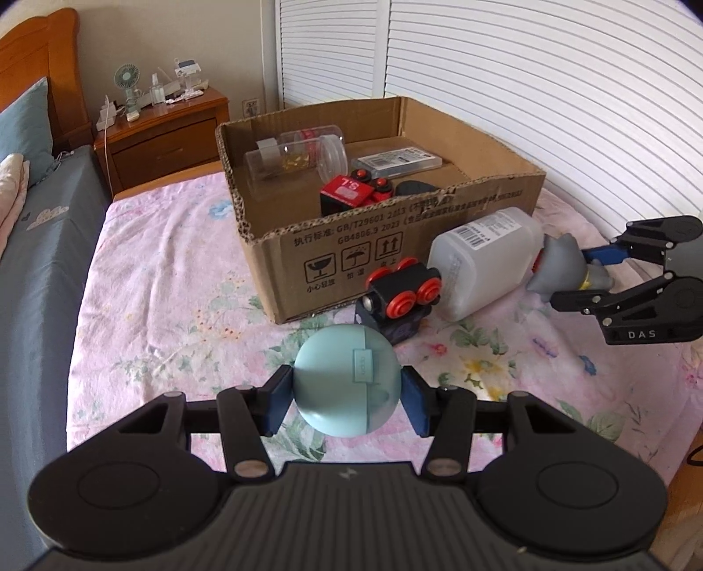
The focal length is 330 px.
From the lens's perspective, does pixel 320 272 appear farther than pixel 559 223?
No

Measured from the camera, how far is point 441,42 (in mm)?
501

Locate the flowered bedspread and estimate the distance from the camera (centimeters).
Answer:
[176,308], 22.9 centimeters

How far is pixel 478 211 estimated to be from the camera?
224 millimetres

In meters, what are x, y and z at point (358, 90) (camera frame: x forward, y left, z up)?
(0.822, -0.028, 0.595)

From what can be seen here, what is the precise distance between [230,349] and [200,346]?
2.3cm

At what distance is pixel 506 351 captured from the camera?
0.21 metres

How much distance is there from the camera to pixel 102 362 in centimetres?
19.2

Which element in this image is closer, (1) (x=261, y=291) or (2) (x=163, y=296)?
(1) (x=261, y=291)

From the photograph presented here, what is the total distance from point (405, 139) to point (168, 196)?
1.039 ft

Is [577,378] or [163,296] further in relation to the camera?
[163,296]

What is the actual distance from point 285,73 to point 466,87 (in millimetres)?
967

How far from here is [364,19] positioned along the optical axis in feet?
2.10

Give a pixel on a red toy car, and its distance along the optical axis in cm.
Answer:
(354, 191), 25.4 cm

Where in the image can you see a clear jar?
(295, 156)

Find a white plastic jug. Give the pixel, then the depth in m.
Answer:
(481, 268), 0.186 m

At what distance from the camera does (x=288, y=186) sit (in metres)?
0.31

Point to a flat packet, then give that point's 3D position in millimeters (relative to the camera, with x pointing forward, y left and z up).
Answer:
(398, 163), at (319, -52, 137)

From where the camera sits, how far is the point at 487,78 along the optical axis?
1.544 feet

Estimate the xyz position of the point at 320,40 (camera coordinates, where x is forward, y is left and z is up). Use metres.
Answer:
(0.853, 0.096, 0.856)

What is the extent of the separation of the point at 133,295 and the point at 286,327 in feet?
0.47

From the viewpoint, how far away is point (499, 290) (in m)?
0.22

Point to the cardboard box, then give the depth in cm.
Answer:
(352, 246), 19.6 cm
